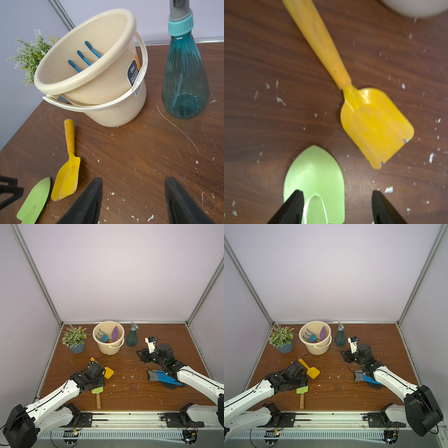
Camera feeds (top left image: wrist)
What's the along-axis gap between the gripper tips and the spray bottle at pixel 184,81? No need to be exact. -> The fingertips would draw level with the spray bottle at pixel 184,81 after a forward move of 0.15 metres.
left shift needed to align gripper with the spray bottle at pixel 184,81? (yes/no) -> no
